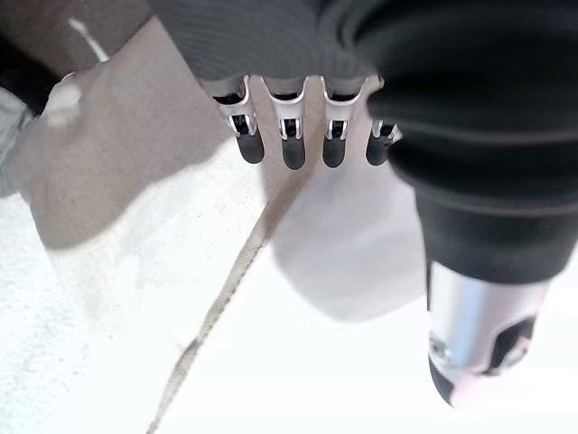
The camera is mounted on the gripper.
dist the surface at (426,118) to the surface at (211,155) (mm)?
253mm

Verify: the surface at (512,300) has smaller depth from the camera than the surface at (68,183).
yep

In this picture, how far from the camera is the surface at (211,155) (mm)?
283mm

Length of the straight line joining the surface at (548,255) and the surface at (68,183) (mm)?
382mm

